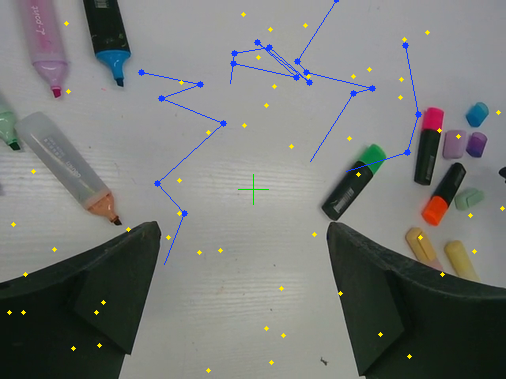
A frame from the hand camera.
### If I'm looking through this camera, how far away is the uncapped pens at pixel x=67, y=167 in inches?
Approximately 9.1 inches

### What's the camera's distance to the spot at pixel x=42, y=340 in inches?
Approximately 2.7 inches

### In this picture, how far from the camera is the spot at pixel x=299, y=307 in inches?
Approximately 12.8 inches

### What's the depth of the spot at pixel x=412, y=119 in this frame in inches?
Approximately 16.2 inches

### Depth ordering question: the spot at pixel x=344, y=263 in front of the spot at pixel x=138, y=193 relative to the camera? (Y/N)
Y

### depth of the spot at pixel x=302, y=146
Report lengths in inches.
Approximately 13.2 inches

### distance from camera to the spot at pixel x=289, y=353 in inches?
Approximately 12.5 inches

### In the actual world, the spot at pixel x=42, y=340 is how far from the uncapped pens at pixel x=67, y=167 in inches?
Approximately 7.6 inches

